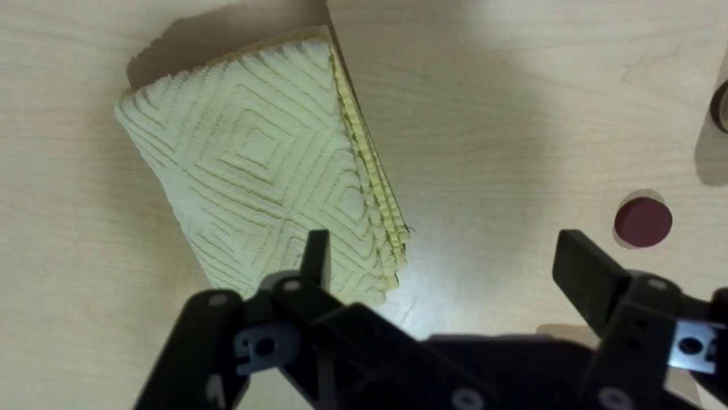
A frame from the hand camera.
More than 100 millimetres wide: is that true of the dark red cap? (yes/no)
no
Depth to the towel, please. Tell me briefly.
The towel has a depth from the camera of 287 millimetres.
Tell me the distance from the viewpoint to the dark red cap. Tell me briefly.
Looking through the camera, the dark red cap is about 337 millimetres away.
